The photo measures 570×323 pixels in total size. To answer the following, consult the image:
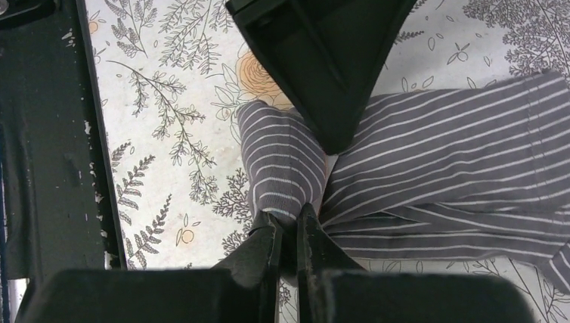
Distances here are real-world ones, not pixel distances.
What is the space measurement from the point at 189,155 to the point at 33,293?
0.384 feet

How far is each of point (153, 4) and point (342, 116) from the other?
0.595ft

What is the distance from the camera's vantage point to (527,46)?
204 millimetres

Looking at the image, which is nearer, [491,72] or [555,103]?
[555,103]

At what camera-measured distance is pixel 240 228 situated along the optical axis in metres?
0.187

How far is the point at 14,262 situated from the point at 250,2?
202mm

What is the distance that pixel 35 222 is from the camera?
20.0 cm

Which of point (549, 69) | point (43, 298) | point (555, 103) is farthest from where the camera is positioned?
point (549, 69)

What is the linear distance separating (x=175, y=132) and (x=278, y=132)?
0.283 feet

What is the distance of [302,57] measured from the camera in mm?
137

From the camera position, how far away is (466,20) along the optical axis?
0.214 meters

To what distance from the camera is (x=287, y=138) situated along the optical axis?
0.502ft

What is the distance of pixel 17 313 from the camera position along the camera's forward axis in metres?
0.181

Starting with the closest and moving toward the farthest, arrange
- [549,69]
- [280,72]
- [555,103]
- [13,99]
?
[280,72] < [555,103] < [549,69] < [13,99]

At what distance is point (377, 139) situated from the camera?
0.590ft

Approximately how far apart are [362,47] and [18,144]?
227 millimetres

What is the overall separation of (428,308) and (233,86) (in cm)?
20.1

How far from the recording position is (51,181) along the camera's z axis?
0.207 metres

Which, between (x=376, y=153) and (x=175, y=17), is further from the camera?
(x=175, y=17)

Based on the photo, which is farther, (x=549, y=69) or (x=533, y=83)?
(x=549, y=69)

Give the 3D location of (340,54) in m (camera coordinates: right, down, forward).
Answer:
(0.023, -0.044, 0.136)

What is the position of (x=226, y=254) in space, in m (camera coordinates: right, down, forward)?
(-0.033, 0.052, 0.183)

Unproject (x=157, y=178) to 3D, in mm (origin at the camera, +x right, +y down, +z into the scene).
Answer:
(-78, 10, 201)
